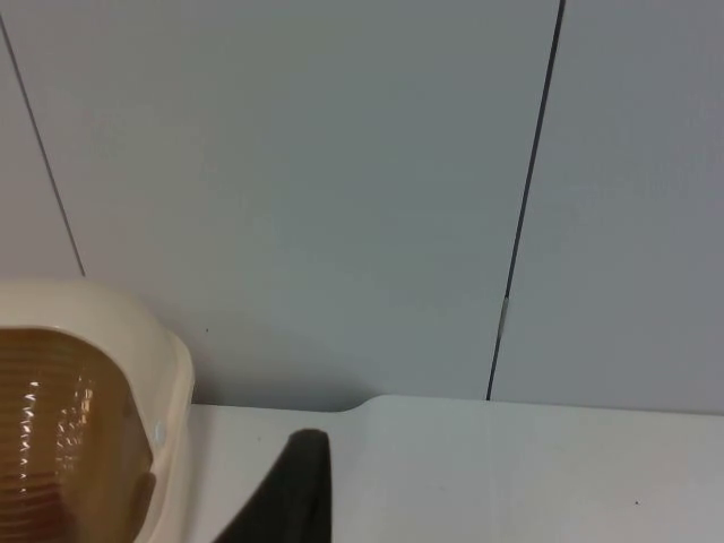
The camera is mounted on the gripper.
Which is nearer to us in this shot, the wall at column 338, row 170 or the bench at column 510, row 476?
The wall.
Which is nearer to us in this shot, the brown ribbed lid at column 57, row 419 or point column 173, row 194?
The brown ribbed lid at column 57, row 419.
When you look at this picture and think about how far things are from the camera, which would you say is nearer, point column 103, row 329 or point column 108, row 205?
Point column 103, row 329.
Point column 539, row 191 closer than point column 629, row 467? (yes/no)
Yes.
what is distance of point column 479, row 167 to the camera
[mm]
~534 millimetres.
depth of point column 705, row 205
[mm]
~545 millimetres.
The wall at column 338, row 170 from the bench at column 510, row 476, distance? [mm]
~337 millimetres.
